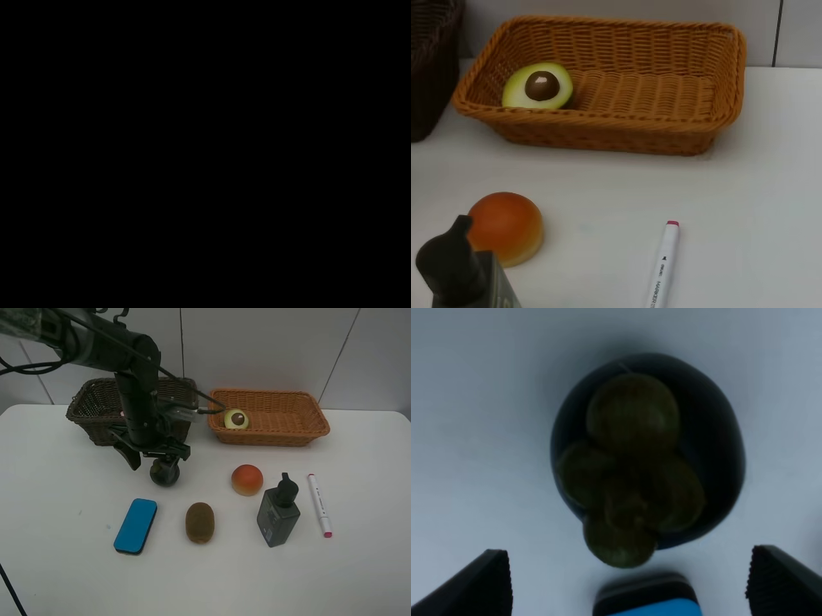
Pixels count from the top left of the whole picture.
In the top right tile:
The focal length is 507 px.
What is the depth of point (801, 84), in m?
0.64
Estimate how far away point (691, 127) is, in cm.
49.3
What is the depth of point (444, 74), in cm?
59.4
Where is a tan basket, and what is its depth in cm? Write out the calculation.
Location: (631, 126)
Edges: (460, 78), (743, 91)
Size in the image = √((743 − 460)² + (91 − 78)²) = 283 px
Actual size ≈ 29.9 cm
Distance = focal length × actual size / size in the image = 507 × 29.9 / 283 = 53.6 cm
